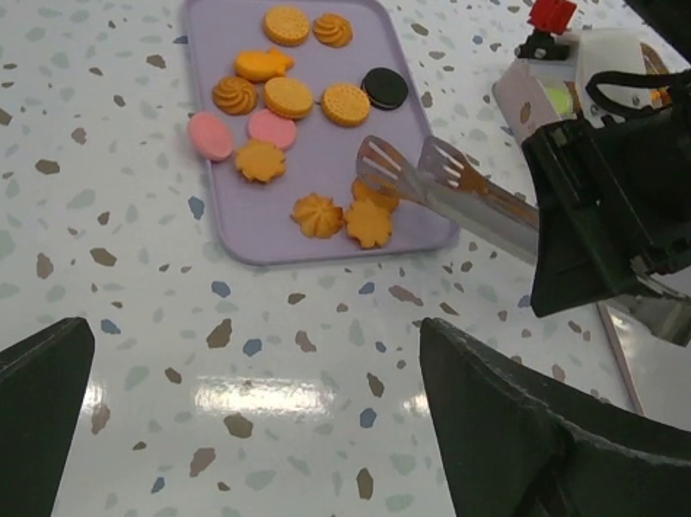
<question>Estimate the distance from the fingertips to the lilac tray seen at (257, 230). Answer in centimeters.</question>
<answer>My estimate: 32 cm.</answer>
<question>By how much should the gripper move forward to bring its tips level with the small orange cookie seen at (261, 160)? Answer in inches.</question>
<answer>11 in forward.</answer>
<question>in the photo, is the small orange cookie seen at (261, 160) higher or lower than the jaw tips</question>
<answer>The small orange cookie seen at (261, 160) is higher in the photo.</answer>
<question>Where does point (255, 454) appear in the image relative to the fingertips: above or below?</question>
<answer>Point (255, 454) appears below the fingertips in the image.</answer>
